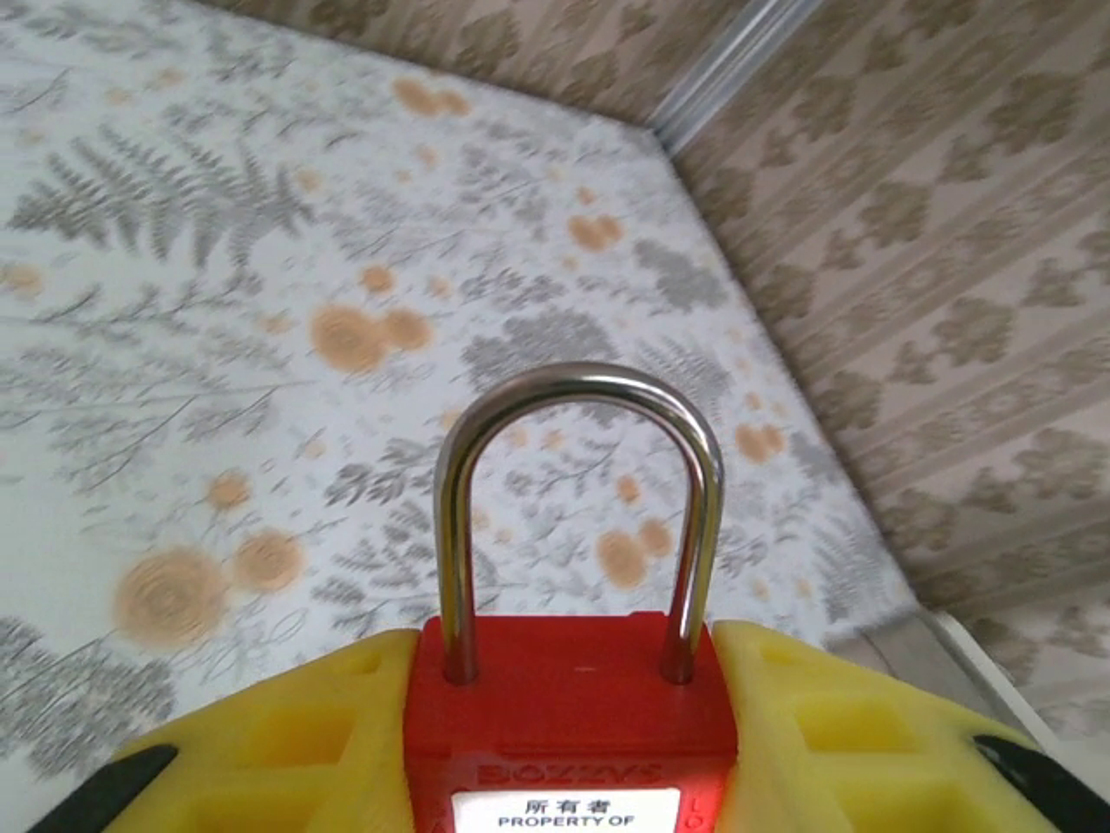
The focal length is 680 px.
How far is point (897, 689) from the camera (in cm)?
7.1
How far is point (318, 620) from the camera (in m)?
0.312
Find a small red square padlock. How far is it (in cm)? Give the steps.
Position in the image: (576, 733)
Edges: (441, 597), (705, 597)
Apparent span = 705 - 441 = 264 px
True span ≈ 3.1 cm
Depth = focal length × true span / apparent span = 680 × 3.1 / 264 = 8.0 cm
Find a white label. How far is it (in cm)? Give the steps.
Position in the image: (646, 802)
Edges: (453, 810), (677, 810)
Apparent span = 677 - 453 = 224 px
True span ≈ 2.5 cm
Depth = focal length × true span / apparent span = 680 × 2.5 / 224 = 7.6 cm
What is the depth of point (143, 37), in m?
0.415
